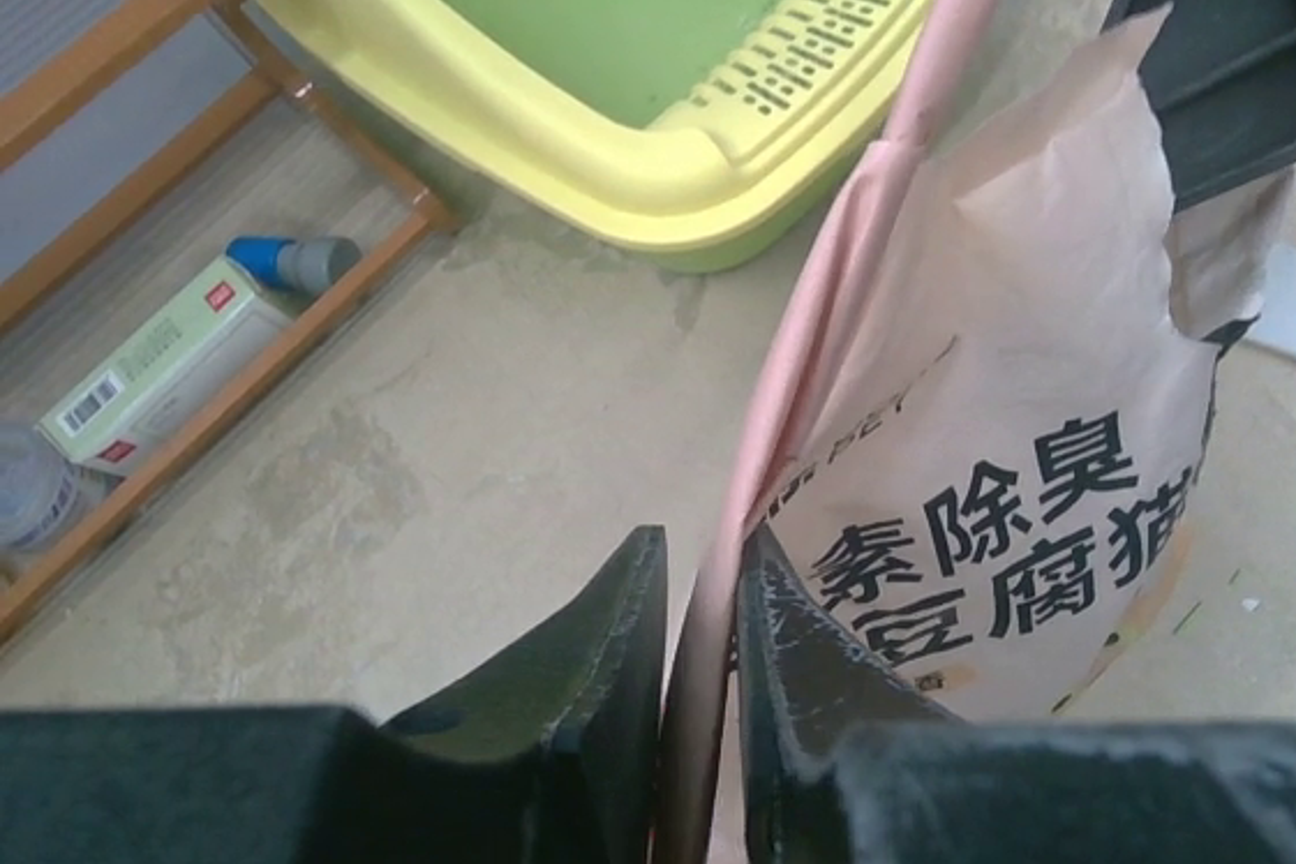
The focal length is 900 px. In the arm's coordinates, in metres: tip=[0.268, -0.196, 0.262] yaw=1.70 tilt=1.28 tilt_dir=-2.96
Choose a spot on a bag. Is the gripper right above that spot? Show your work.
Bag: pixel (973, 447)
Going straight down, the gripper lands at: (836, 707)
Gap right in the picture ≈ 0.047 m
Gap up in the picture ≈ 0.024 m
Picture right, in the arm's axes = (cos(yaw), sin(yaw)) = (cos(1.70), sin(1.70)) = (-0.129, 0.992)
Picture up, in the arm's axes = (-sin(yaw), cos(yaw)) = (-0.992, -0.129)
Move = gap right × picture right + gap up × picture up = 0.047 × (-0.129, 0.992) + 0.024 × (-0.992, -0.129) = (-0.030, 0.044) m
New position = tip + move = (0.268, -0.196) + (-0.030, 0.044) = (0.238, -0.152) m
Distance to move = √((-0.030)² + 0.044²) = 0.053 m
Lined up (within 0.02 m)? 0.053 ≥ 0.02, so no
